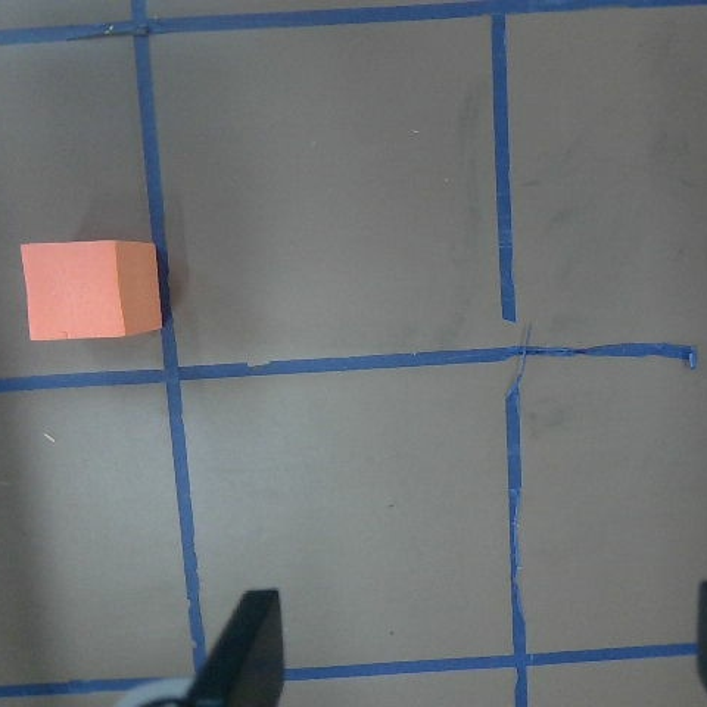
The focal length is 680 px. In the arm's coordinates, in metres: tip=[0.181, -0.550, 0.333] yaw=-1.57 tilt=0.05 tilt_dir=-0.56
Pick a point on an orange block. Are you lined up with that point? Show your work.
Orange block: pixel (89, 287)
Going straight down, the gripper lands at: (443, 407)
Gap right in the image: about -0.220 m
Gap up in the image: about 0.089 m
Image right, in the arm's axes = (cos(yaw), sin(yaw)) = (cos(-1.57), sin(-1.57)) = (0.001, -1.000)
Image up, in the arm's axes = (-sin(yaw), cos(yaw)) = (1.000, 0.001)
Move = gap right * image right + gap up * image up = -0.220 * (0.001, -1.000) + 0.089 * (1.000, 0.001) = (0.089, 0.220) m
Goal = tip + move = (0.181, -0.550) + (0.089, 0.220) = (0.270, -0.330) m
Length of the move = sqrt(0.089^2 + 0.220^2) = 0.237 m
Lined up (within 0.02 m)? 0.237 >= 0.02, so no
